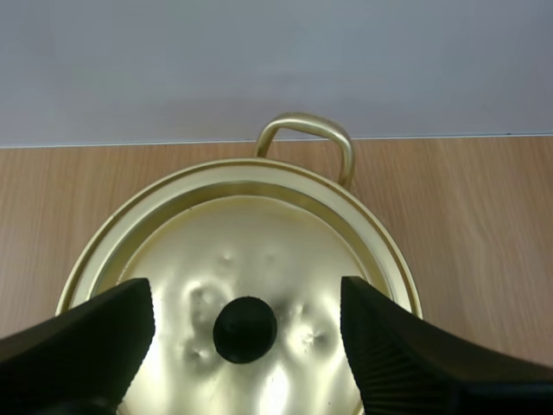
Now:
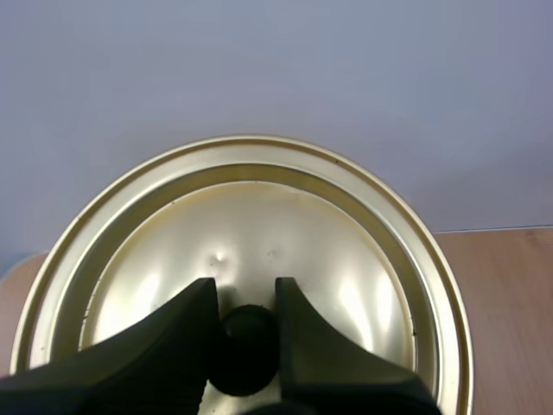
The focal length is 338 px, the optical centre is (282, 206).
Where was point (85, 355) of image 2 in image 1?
on the gripper
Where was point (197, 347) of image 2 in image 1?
on the gripper
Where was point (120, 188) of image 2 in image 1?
moved
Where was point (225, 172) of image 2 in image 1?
moved
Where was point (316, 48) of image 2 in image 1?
out of view
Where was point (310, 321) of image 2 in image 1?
on the gripper
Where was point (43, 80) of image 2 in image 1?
out of view
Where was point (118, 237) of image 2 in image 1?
moved
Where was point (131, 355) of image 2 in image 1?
on the gripper
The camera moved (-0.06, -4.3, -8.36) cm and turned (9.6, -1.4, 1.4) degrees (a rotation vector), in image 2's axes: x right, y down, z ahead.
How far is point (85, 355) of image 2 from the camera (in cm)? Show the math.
Match in image 1: it moves with the camera, so can't triangulate
Depth ≈ 6.8 cm
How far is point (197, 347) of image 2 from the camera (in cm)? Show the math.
Match in image 1: it moves with the camera, so can't triangulate
Depth ≈ 10.0 cm
